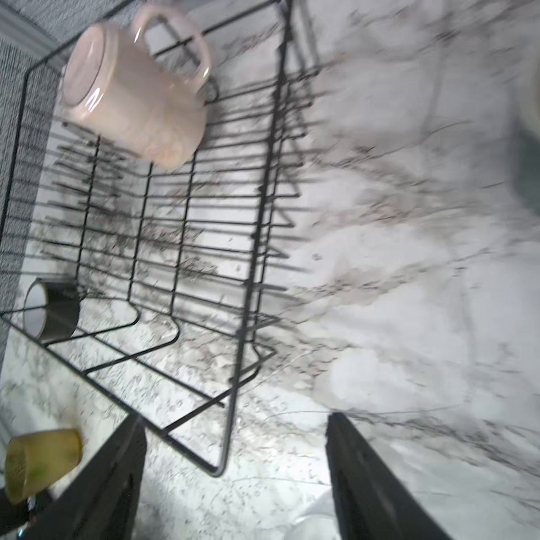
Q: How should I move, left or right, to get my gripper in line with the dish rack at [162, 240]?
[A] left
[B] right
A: A
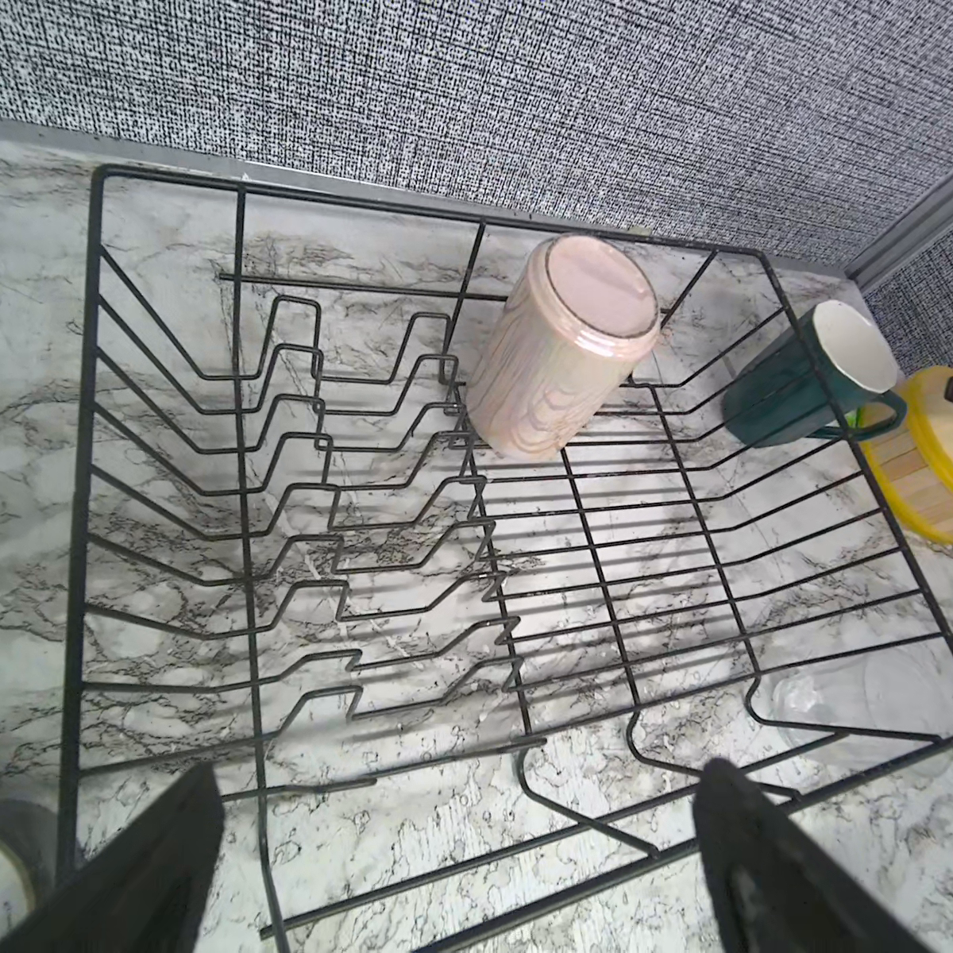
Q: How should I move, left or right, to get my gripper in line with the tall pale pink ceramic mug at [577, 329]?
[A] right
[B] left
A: A
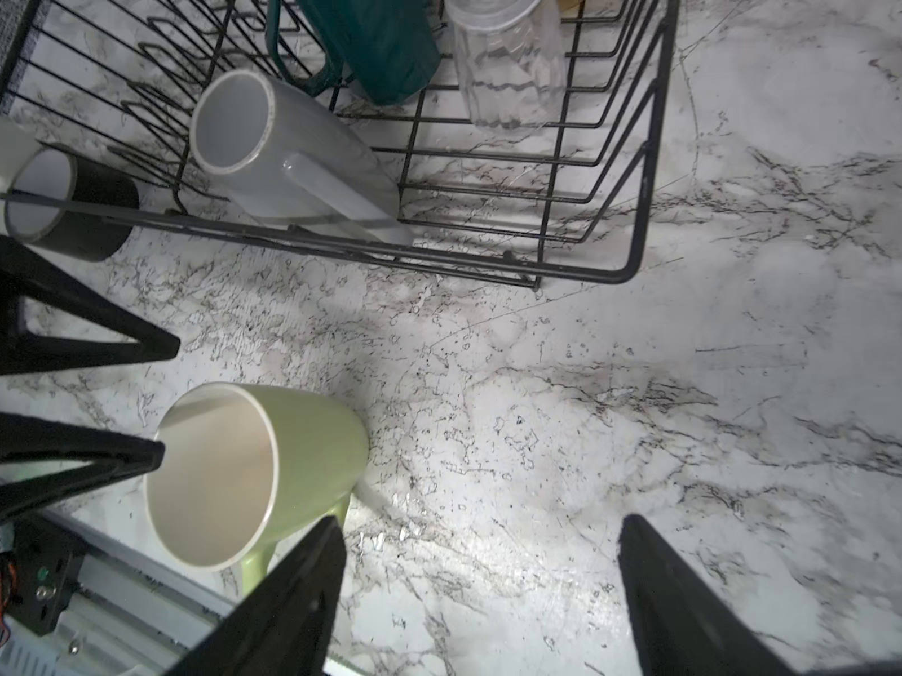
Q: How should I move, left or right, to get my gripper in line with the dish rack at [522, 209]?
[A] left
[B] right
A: B
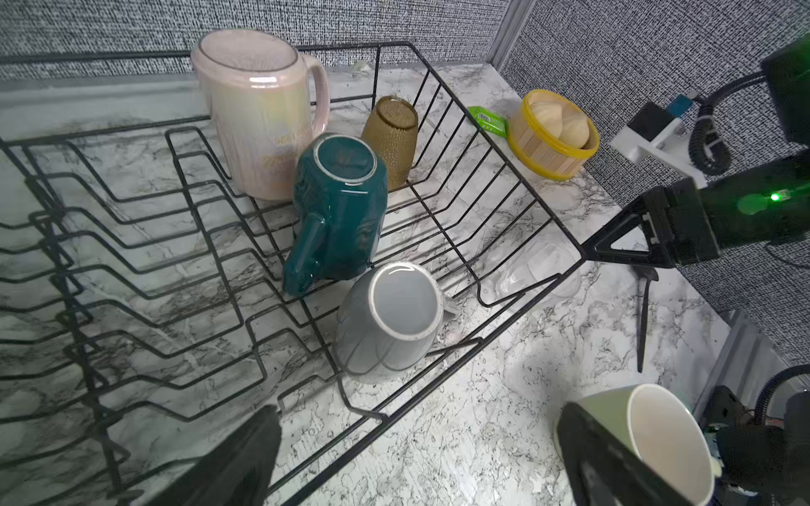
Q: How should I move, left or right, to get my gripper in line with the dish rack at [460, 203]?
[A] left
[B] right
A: B
